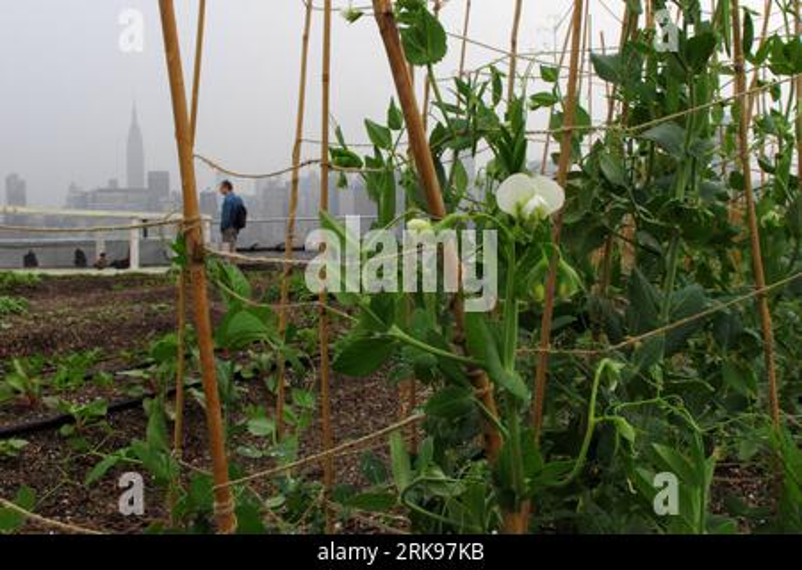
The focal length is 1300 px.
The camera sees the green leaf at pixel 492,355 at a depth of 786 millimeters.
The camera sees the white pea blossom at pixel 530,196 at a depth of 777 millimeters.
The camera sees the surface at 687,148 at a depth of 911 millimeters.
The camera sees the surface at 779,47 at a depth of 972 millimeters.
The camera sees the surface at 717,280 at a depth of 1066 millimeters.
The camera sees the surface at 662,298 at a depth of 924 millimeters.
The estimated distance from the surface at 779,47 to the white pea blossom at pixel 530,196 is 311 millimeters.
